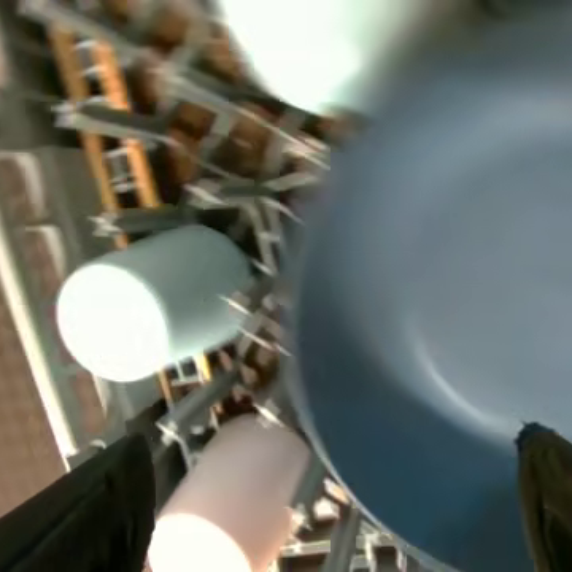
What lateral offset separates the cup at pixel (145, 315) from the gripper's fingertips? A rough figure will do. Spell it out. left three inches
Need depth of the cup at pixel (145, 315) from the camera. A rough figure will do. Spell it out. nine inches
